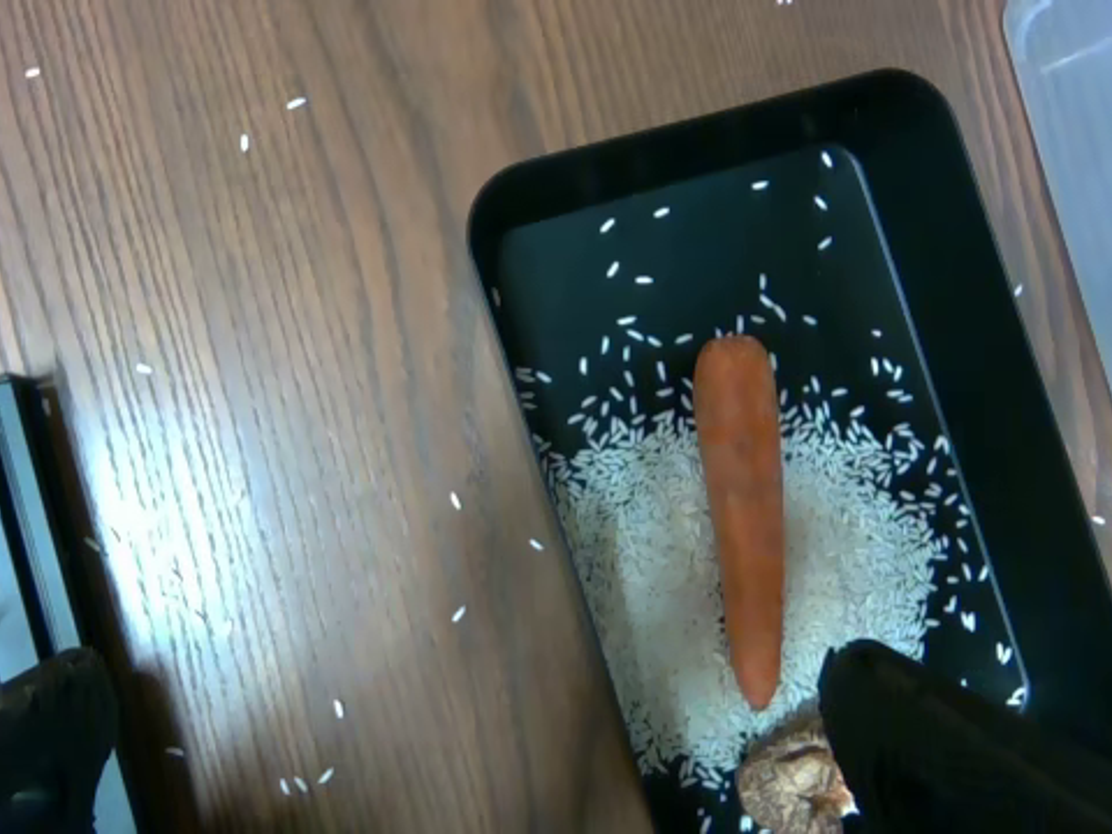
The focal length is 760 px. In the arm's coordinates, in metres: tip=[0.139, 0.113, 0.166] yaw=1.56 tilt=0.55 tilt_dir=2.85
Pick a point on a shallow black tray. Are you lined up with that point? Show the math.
Shallow black tray: at (941, 211)
Going straight down, the gripper lands at: (385, 545)
Error right in the picture ≈ 0.201 m
Error up in the picture ≈ 0.123 m
Picture right, in the arm's axes = (cos(yaw), sin(yaw)) = (cos(1.56), sin(1.56)) = (0.011, 1.000)
Picture up, in the arm's axes = (-sin(yaw), cos(yaw)) = (-1.000, 0.011)
Move = error right × picture right + error up × picture up = 0.201 × (0.011, 1.000) + 0.123 × (-1.000, 0.011) = (-0.121, 0.202) m
New position = tip + move = (0.139, 0.113) + (-0.121, 0.202) = (0.018, 0.315) m
Length of the move = √((-0.121)² + 0.202²) = 0.235 m
Lined up (within 0.02 m)? 0.235 ≥ 0.02, so no
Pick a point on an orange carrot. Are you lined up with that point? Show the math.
Orange carrot: at (742, 545)
Going straight down, the gripper lands at: (385, 545)
Error right in the picture ≈ 0.125 m
Error up in the picture ≈ 0.000 m
Picture right, in the arm's axes = (cos(yaw), sin(yaw)) = (cos(1.56), sin(1.56)) = (0.011, 1.000)
Picture up, in the arm's axes = (-sin(yaw), cos(yaw)) = (-1.000, 0.011)
Move = error right × picture right + error up × picture up = 0.125 × (0.011, 1.000) + 0.000 × (-1.000, 0.011) = (0.001, 0.125) m
New position = tip + move = (0.139, 0.113) + (0.001, 0.125) = (0.140, 0.238) m
Length of the move = √(0.001² + 0.125²) = 0.125 m
Lined up (within 0.02 m)? 0.125 ≥ 0.02, so no
